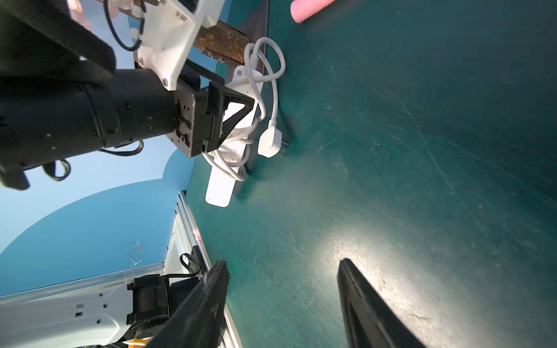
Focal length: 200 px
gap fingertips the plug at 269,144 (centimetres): 17.9
